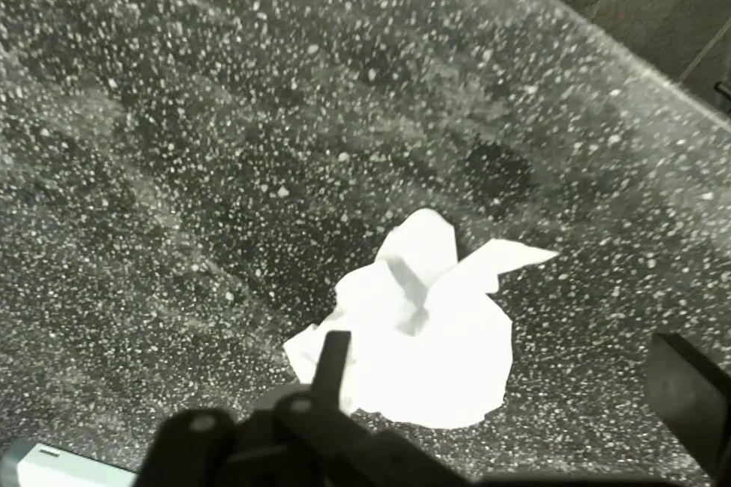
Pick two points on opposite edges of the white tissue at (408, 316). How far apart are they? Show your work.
Real span ≈ 10.1 cm
Edge pixels: (335, 289), (512, 355)
Apparent span = sqrt((512 - 335)^2 + (355 - 289)^2) = 189 px
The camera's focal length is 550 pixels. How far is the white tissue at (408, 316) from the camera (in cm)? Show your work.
Depth = focal length * real span / apparent span = 550 * 10.1 / 189 = 29.4 cm
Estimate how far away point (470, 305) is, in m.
0.287
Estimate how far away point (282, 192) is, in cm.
27.4
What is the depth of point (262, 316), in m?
0.316
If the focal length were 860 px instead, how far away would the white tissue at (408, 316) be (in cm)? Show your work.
Depth = focal length * real span / apparent span = 860 * 10.1 / 189 = 46.0 cm
